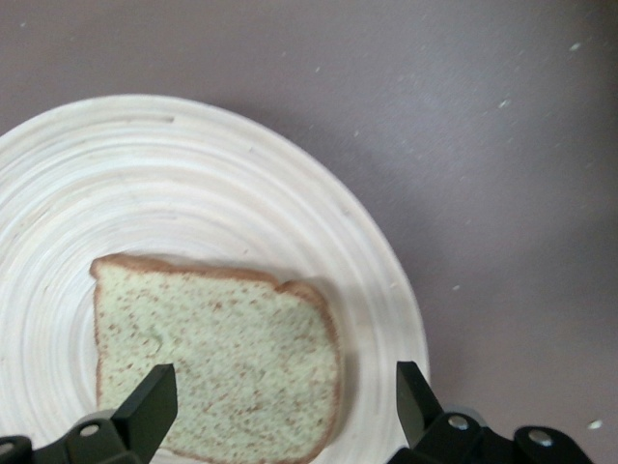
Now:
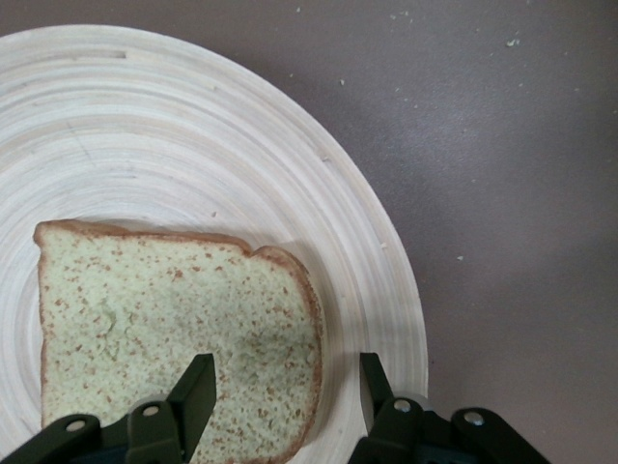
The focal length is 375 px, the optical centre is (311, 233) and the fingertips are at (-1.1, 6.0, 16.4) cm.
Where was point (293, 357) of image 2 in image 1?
[317, 376]
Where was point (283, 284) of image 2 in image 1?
[309, 316]
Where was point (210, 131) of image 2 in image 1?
[244, 184]
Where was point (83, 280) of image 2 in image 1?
[134, 309]
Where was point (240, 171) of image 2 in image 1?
[270, 217]
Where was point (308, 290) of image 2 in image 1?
[330, 321]
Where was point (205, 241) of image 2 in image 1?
[242, 278]
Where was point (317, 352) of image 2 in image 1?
[337, 372]
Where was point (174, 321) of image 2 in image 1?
[214, 345]
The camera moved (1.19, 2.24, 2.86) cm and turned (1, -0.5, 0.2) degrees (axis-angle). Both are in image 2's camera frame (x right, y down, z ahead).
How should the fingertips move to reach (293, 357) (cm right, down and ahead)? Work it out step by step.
In image 1: (317, 376)
Lens distortion: small
Corrected for the turn = (317, 376) rotated by (-1, 0.5, -0.2) degrees = (321, 384)
Shift in x = 321 - 293 = 28 px
Pixels from centre = 321 - 311 = 10 px
Depth = (focal length · move right - pixels from centre · move ahead) / shift = (375 · 1.19 - 10 · 2.86) / 28 = (446.25 - 28.6) / 28 = 417.65 / 28 = 14.9 cm
Right of the camera = (x - centre x) · depth / focal length = (293 - 311) · 14.9 / 375 = -0.7 cm
Down from the camera = (y - centre y) · depth / focal length = (357 - 233) · 14.9 / 375 = 4.9 cm
Offset = (right, down, depth) - fingertips = (-0.7, 4.9, 14.9) - (-1.1, 6.0, 16.4) = (0.4, -1.1, -1.5) cm
Would the fingertips close on that exact spot? maybe
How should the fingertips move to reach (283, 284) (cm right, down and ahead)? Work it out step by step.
In image 1: (309, 316)
Lens distortion: small
Corrected for the turn = (309, 316) rotated by (-1, 0.5, -0.2) degrees = (313, 323)
Shift in y = 323 - 284 = 39 px
Pixels from centre = 323 - 233 = 90 px
Depth = (focal length · move down - pixels from centre · move ahead) / shift = (375 · 2.24 - 90 · 2.86) / 39 = (840 - 257.4) / 39 = 582.6 / 39 = 14.9 cm
Right of the camera = (x - centre x) · depth / focal length = (283 - 311) · 14.9 / 375 = -1.1 cm
Down from the camera = (y - centre y) · depth / focal length = (284 - 233) · 14.9 / 375 = 2.0 cm
Offset = (right, down, depth) - fingertips = (-1.1, 2.0, 14.9) - (-1.1, 6.0, 16.4) = (0.0, -4.0, -1.5) cm
Would the fingertips close on that exact spot? no
